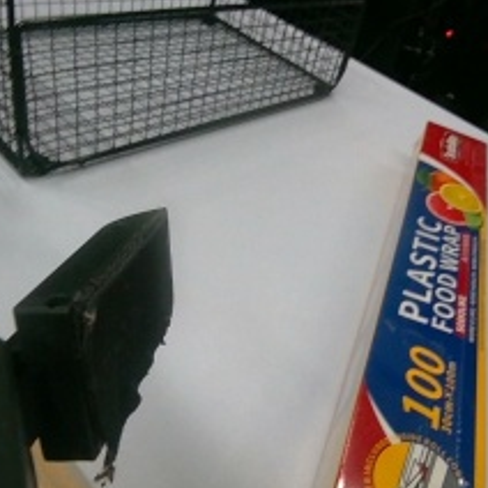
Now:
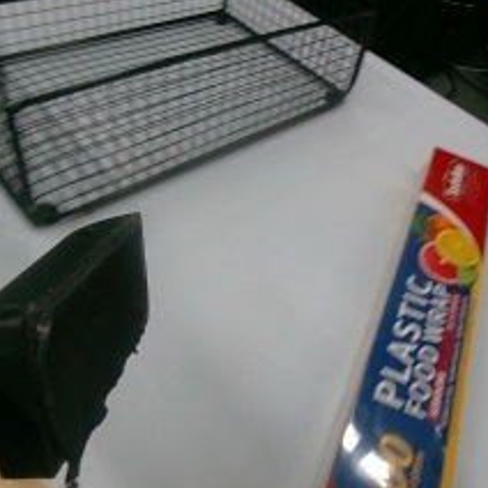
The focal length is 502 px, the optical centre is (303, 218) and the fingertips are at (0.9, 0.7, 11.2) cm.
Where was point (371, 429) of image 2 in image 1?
[399, 342]
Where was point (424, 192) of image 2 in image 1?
[423, 153]
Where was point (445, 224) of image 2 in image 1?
[447, 179]
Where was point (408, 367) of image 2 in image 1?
[429, 290]
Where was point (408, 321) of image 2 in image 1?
[423, 252]
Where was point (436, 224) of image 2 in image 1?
[438, 178]
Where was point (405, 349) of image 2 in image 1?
[424, 275]
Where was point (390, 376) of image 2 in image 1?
[412, 297]
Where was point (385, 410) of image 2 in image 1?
[411, 325]
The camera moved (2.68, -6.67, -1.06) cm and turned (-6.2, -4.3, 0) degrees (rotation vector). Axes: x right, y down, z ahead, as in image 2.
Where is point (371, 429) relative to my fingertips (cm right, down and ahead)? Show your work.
Same point in image 1: (399, 342)
Lens distortion: small
Without the rotation = (399, 342) rotated by (6.2, 4.3, 0) degrees = (436, 287)
Shift in y = 287 - 429 = -142 px
Pixels from centre = 287 - 218 = 69 px
Depth = (focal length * move down - pixels from centre * move ahead) / shift = (502 * (-6.67) - 69 * (-1.06)) / (-142) = (-3348.34 - (-73.14)) / (-142) = -3275.2 / (-142) = 23.1 cm
Right of the camera = (x - centre x) * depth / focal length = (371 - 303) * 23.1 / 502 = 3.1 cm
Down from the camera = (y - centre y) * depth / focal length = (429 - 218) * 23.1 / 502 = 9.7 cm
Offset = (right, down, depth) - fingertips = (3.1, 9.7, 23.1) - (0.9, 0.7, 11.2) = (2.2, 9.0, 11.9) cm
Would the fingertips close on that exact spot? no
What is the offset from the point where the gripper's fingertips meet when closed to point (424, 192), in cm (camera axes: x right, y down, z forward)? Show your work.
Same point in image 1: (423, 153)
Lens distortion: small
Without the rotation = (423, 153) rotated by (6.2, 4.3, 0) degrees = (467, 95)
Shift in y = 95 - 192 = -97 px
Pixels from centre = 95 - 218 = -123 px
Depth = (focal length * move down - pixels from centre * move ahead) / shift = (502 * (-6.67) - (-123) * (-1.06)) / (-97) = (-3348.34 - 130.38) / (-97) = -3478.72 / (-97) = 35.9 cm
Right of the camera = (x - centre x) * depth / focal length = (424 - 303) * 35.9 / 502 = 8.7 cm
Down from the camera = (y - centre y) * depth / focal length = (192 - 218) * 35.9 / 502 = -1.9 cm
Offset = (right, down, depth) - fingertips = (8.7, -1.9, 35.9) - (0.9, 0.7, 11.2) = (7.8, -2.6, 24.7) cm
Would the fingertips close on that exact spot? no
